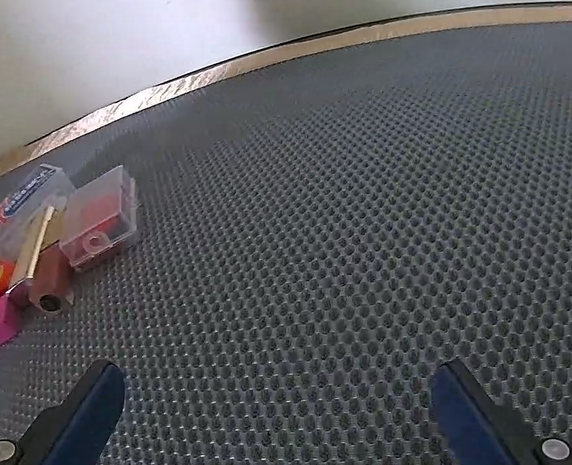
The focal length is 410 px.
| depth reading for the spot at pixel (34, 38) | 0.456 meters |
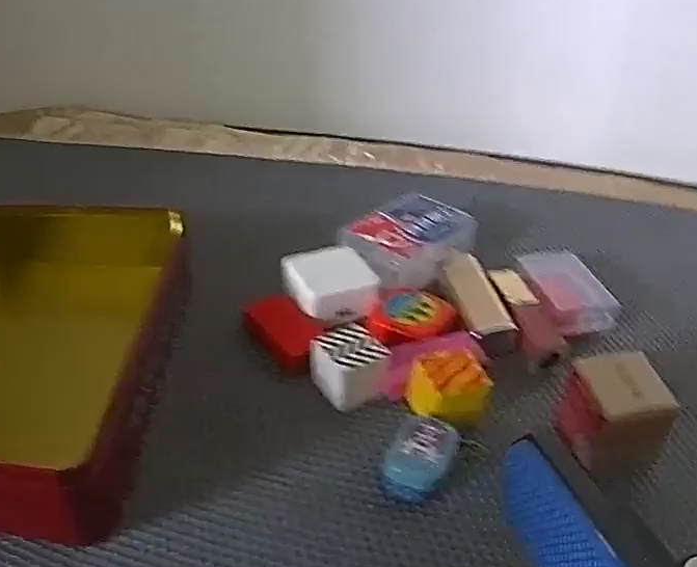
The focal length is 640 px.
| depth reading for the spot at pixel (329, 414) | 0.340 meters |
